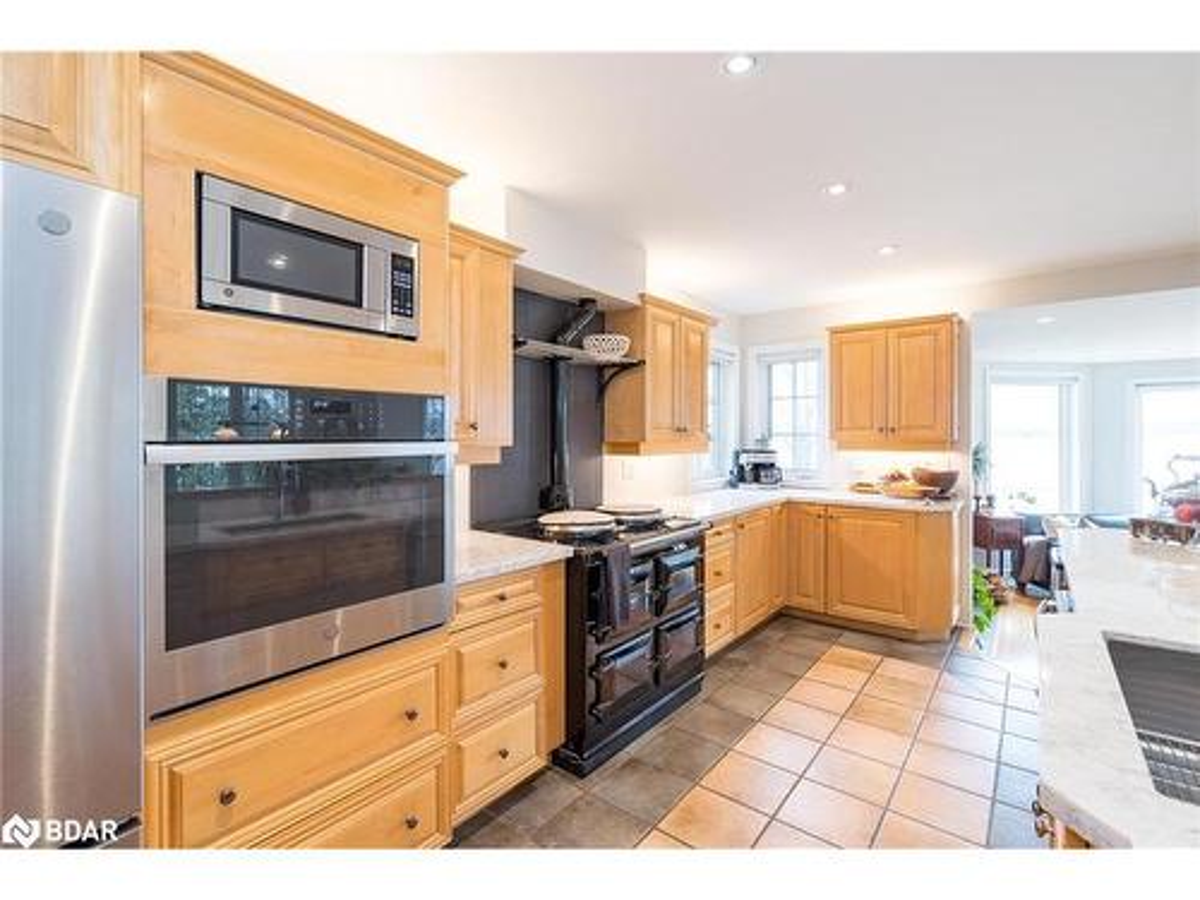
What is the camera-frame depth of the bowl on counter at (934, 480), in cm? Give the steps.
Edge pixels: (910, 474), (958, 478)
Real size across the line of sight ≈ 33.9 cm
Apparent size = sqrt((958 - 910)^2 + (478 - 474)^2) = 48 px
Focal length ≈ 550 px
Depth = focal length * real size / apparent size = 550 * 33.9 / 48 = 388.4 cm
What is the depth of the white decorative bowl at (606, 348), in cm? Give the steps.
Edge pixels: (582, 346), (630, 347)
Real size across the line of sight ≈ 27.5 cm
Apparent size = sqrt((630 - 582)^2 + (347 - 346)^2) = 48 px
Depth = focal length * real size / apparent size = 550 * 27.5 / 48 = 315.1 cm
